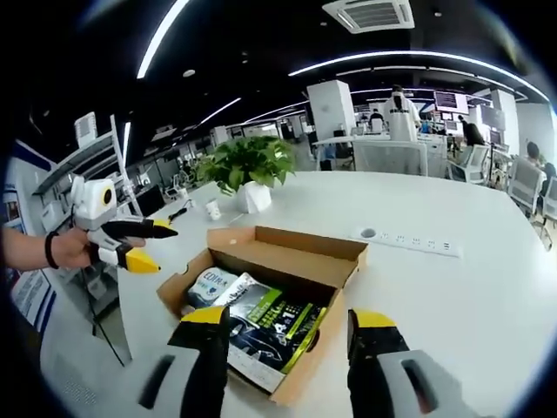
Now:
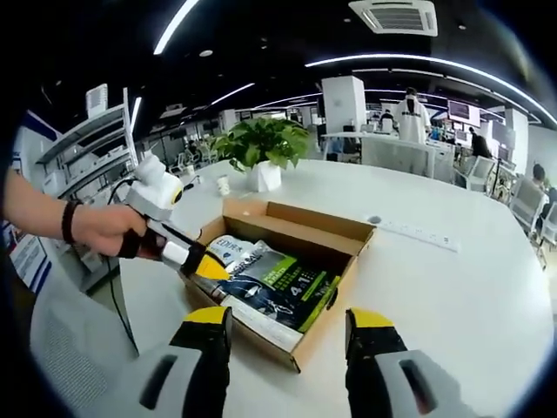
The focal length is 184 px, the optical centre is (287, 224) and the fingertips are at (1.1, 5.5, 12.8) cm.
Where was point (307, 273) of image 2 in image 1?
[292, 308]
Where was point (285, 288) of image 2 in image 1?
[269, 325]
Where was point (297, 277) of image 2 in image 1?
[281, 312]
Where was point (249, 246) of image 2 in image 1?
[234, 279]
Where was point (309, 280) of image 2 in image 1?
[294, 315]
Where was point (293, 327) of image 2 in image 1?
[276, 368]
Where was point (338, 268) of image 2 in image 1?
[324, 300]
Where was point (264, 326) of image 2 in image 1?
[247, 366]
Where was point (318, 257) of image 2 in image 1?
[303, 288]
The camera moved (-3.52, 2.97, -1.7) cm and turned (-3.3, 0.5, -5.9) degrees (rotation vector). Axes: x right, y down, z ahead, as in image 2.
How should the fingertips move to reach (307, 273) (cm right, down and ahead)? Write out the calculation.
Same point in image 1: (292, 308)
Lens distortion: small
Without the rotation = (292, 308) rotated by (3.3, -0.5, 5.9) degrees = (282, 296)
Shift in x = 282 − 307 = -25 px
Pixels from centre = 282 − 287 = -5 px
Depth = (focal length × move right − pixels from centre × move ahead) ÷ shift = (184 × (-3.52) − (-5) × (-1.7)) ÷ (-25) = (-647.68 − 8.5) ÷ (-25) = -656.18 ÷ (-25) = 26.2 cm
Right of the camera ≈ 3.0 cm
Down from the camera ≈ 7.3 cm
From the fingertips = (right, down, depth) − fingertips = (3.0, 7.3, 26.2) − (1.1, 5.5, 12.8) = (1.9, 1.8, 13.4) cm
Between the fingers? no
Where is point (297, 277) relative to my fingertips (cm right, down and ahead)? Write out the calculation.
Same point in image 1: (281, 312)
Lens distortion: small
Without the rotation = (281, 312) rotated by (3.3, -0.5, 5.9) degrees = (271, 298)
Shift in x = 271 − 297 = -26 px
Pixels from centre = 271 − 287 = -16 px
Depth = (focal length × move right − pixels from centre × move ahead) ÷ shift = (184 × (-3.52) − (-16) × (-1.7)) ÷ (-26) = (-647.68 − 27.2) ÷ (-26) = -674.88 ÷ (-26) = 26.0 cm
Right of the camera ≈ 1.5 cm
Down from the camera ≈ 7.8 cm
From the fingertips = (right, down, depth) − fingertips = (1.5, 7.8, 26.0) − (1.1, 5.5, 12.8) = (0.4, 2.3, 13.2) cm
Between the fingers? no
